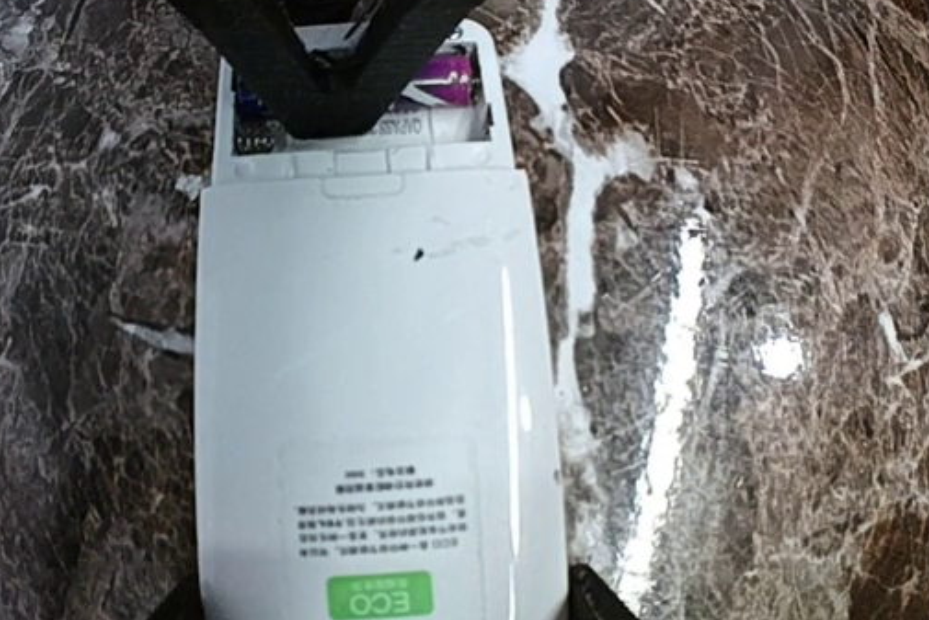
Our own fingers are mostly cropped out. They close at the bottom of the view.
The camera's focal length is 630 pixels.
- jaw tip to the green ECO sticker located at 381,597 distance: 0.5 in
